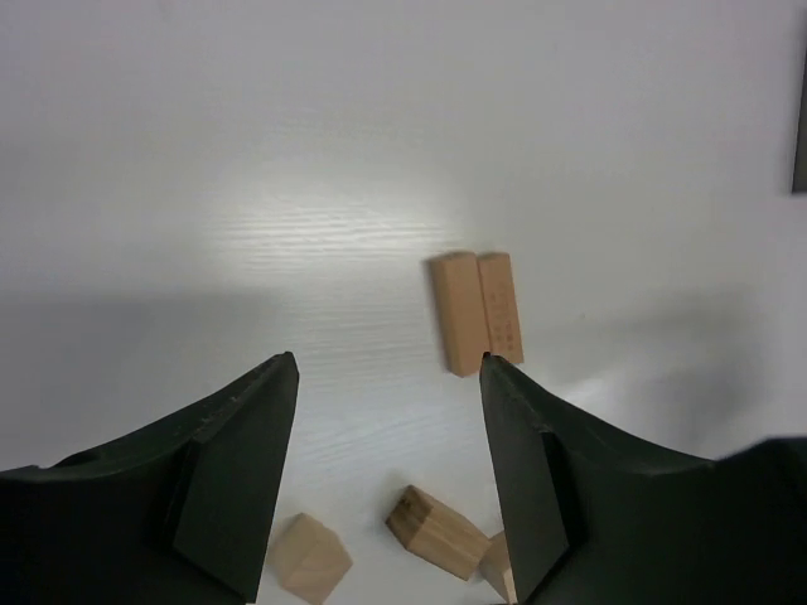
Printed on a clear overhead transparency and flipped over, which side of the rough tan cube seen at (309, 560) would the light tan block seen at (494, 265) show up on, left or right? Answer: left
Which direction, right or left as seen by the camera, moves the rough tan cube seen at (309, 560) horizontally farther from the light tan block seen at (494, 265)? Answer: left
If your eyes travel up the frame, which of the rough tan cube seen at (309, 560) or the light tan block seen at (494, 265) is the final one they meet? Answer: the light tan block
